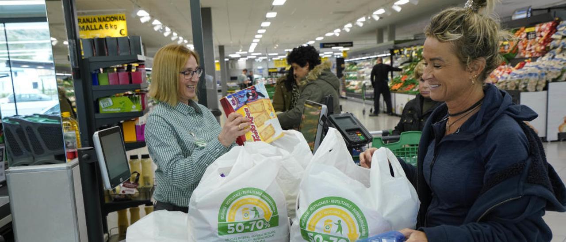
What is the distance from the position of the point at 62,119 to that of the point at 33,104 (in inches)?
7.2

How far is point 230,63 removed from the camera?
141 feet

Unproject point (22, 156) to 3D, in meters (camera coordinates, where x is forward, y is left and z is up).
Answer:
(2.39, 1.60, -0.22)

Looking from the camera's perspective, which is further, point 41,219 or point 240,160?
point 41,219

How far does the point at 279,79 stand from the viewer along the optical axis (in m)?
4.36

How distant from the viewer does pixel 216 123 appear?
2.25 metres

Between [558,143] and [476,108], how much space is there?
6.89 m

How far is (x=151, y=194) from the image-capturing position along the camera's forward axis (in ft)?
12.5

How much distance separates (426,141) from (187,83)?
1.22m

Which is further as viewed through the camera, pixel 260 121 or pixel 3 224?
pixel 3 224

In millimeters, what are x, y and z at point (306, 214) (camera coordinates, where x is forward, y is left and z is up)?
(1188, -72, -286)

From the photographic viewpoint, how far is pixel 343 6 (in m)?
12.3

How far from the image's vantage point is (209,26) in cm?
1139

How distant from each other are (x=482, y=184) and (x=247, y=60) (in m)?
43.8

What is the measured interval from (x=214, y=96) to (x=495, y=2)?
8213 millimetres

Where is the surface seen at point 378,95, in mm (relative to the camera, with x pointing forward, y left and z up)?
(11867, -2910, 790)

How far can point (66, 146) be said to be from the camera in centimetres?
250

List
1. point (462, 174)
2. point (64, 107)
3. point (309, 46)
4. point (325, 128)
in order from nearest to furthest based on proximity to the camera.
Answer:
point (462, 174), point (325, 128), point (64, 107), point (309, 46)

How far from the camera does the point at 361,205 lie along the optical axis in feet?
3.80

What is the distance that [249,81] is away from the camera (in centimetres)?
2220

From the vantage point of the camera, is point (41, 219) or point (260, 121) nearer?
point (260, 121)

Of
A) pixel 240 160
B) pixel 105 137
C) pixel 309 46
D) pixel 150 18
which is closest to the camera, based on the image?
pixel 240 160

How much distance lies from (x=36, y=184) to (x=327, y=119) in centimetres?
183
